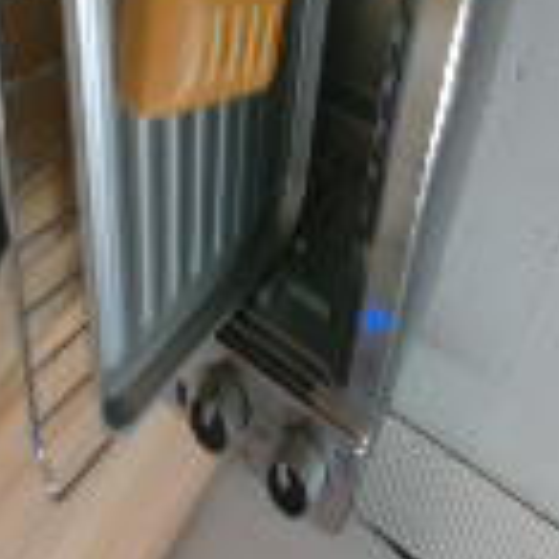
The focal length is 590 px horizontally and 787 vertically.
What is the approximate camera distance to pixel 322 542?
0.80m

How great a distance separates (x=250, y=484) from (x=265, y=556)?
82 mm

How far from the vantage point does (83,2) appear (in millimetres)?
221

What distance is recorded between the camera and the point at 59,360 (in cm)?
44.7

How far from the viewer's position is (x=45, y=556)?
489 mm

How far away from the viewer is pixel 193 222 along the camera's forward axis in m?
0.33

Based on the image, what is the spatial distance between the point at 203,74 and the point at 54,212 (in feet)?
0.60

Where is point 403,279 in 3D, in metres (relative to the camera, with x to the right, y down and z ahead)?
(0.066, 0.000, 0.314)

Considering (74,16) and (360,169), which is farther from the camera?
(360,169)

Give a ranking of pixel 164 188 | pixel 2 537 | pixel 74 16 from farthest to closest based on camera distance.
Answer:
1. pixel 2 537
2. pixel 164 188
3. pixel 74 16

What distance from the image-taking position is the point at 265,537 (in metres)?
0.79

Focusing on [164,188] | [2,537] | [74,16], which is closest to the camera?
[74,16]

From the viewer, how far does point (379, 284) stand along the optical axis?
32.0 cm

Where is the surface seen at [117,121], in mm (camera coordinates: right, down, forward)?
(-70, -51, 255)

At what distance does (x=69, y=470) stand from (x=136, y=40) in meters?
0.34

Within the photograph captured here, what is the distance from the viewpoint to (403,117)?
28.4cm

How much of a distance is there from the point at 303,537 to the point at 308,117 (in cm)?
52.3

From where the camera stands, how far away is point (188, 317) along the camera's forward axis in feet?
1.17

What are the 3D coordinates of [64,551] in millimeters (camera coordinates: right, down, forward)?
(-184, 174, 515)

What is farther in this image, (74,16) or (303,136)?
(303,136)

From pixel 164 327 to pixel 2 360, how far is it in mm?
123

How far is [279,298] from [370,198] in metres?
0.08

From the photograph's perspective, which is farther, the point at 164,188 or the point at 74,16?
the point at 164,188
